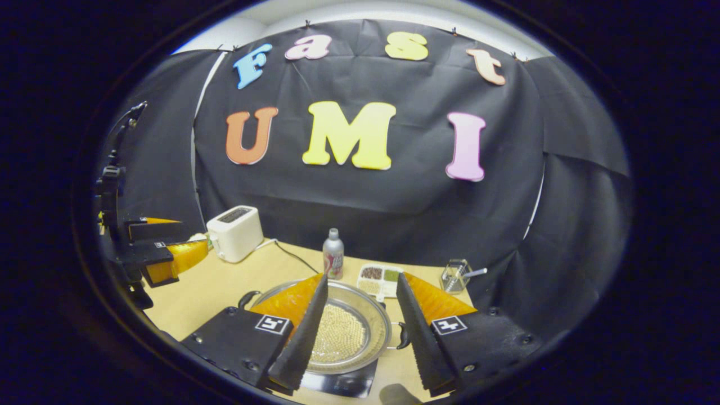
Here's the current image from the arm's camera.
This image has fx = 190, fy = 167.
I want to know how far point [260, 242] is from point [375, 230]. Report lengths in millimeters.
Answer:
I get 502 mm.
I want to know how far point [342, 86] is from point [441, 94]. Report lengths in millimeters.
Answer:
I get 400 mm.
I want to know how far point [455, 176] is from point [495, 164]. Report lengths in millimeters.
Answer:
I get 196 mm.
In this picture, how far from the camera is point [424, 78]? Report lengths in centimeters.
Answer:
The camera is 52.3 cm from point [424, 78].
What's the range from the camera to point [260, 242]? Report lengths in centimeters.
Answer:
The depth is 68.5 cm.
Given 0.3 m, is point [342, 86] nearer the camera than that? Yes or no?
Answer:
No
